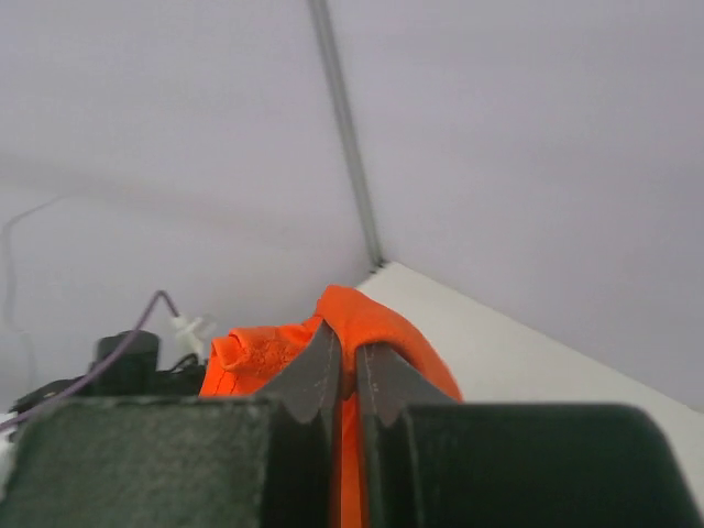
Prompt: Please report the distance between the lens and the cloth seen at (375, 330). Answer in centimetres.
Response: 11.8

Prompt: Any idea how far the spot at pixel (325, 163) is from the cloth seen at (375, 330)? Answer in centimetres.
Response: 91.6

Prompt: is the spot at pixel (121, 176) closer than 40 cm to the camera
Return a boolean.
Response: False

